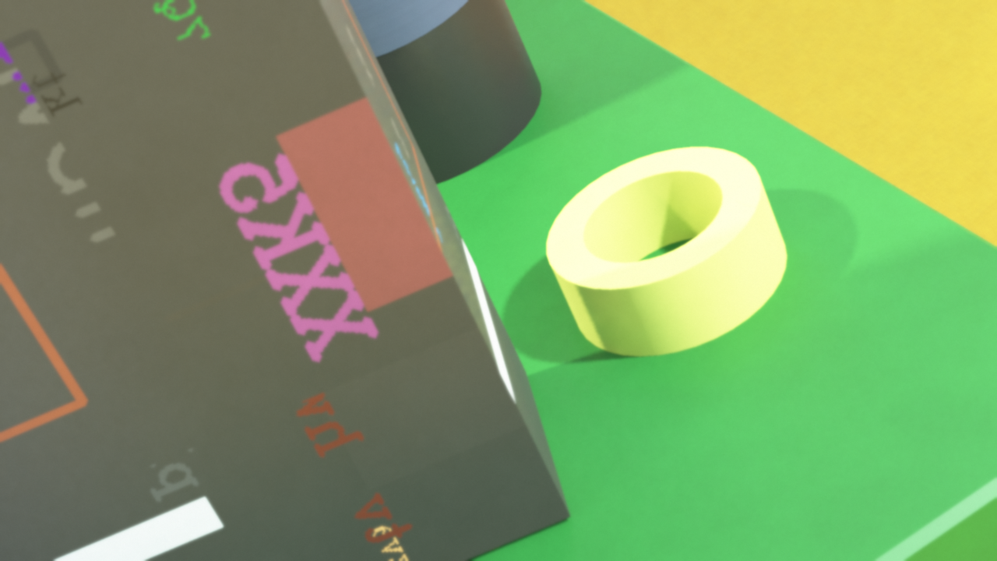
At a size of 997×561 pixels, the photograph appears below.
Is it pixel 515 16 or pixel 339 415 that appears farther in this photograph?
pixel 515 16

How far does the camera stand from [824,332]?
428mm

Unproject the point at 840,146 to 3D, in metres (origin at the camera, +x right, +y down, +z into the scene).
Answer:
(0.301, -0.118, 1.821)

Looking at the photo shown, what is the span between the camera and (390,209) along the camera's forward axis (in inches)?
14.49

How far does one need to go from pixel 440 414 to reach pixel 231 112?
0.07 meters

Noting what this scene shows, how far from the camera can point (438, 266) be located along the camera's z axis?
0.38 m

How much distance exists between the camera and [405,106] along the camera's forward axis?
0.52 metres

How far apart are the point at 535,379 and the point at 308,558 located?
0.240 feet

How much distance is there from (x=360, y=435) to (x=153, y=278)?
52 mm

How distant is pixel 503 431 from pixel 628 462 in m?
0.03

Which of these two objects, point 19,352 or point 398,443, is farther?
point 398,443

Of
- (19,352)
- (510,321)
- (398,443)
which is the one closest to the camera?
(19,352)

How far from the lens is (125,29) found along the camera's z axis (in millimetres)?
342

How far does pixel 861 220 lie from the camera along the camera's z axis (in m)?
0.45

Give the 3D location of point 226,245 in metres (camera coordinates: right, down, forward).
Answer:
(-0.048, -0.006, 0.366)

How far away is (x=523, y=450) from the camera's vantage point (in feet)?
1.31

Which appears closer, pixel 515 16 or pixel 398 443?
pixel 398 443

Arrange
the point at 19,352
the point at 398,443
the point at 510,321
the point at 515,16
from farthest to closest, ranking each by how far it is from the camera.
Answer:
the point at 515,16
the point at 510,321
the point at 398,443
the point at 19,352

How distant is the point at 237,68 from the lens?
349 millimetres

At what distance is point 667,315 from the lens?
1.431 ft

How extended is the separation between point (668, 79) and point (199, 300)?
197 mm

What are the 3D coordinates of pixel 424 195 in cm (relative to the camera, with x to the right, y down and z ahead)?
(-1.4, -1.6, 38.7)

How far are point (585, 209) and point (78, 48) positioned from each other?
0.15m
